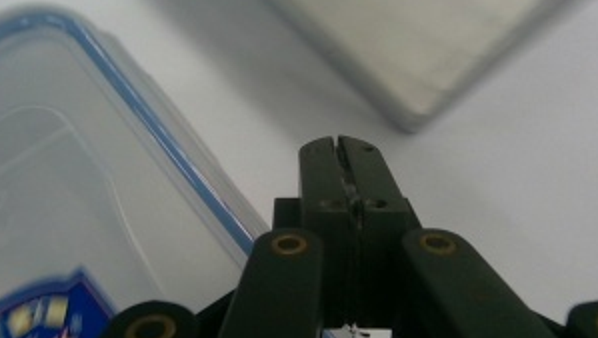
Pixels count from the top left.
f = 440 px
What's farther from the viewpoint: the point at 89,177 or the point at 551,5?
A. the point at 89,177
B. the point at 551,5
B
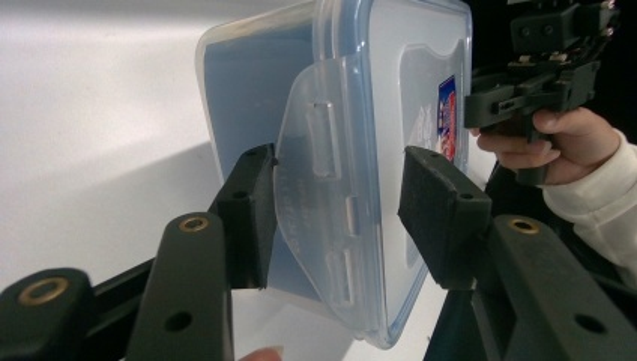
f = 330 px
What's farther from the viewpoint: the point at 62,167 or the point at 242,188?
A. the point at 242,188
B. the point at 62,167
B
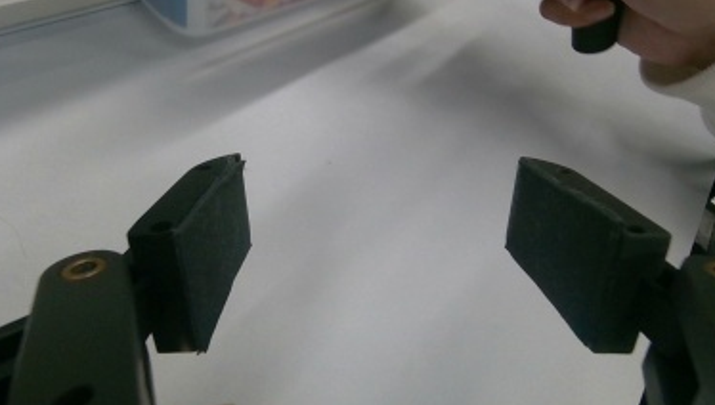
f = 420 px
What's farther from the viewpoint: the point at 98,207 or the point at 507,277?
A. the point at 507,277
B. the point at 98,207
A
